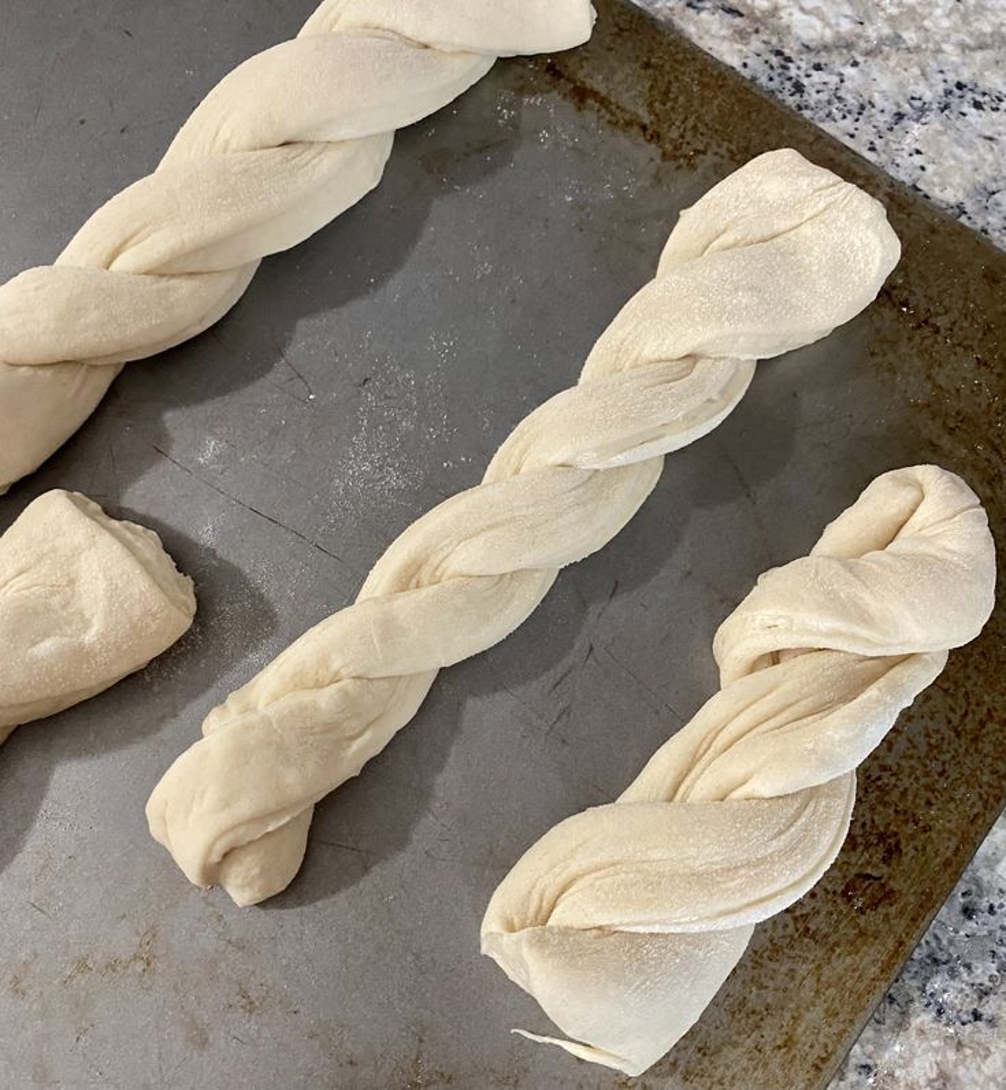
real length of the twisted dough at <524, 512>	19.5 centimetres.
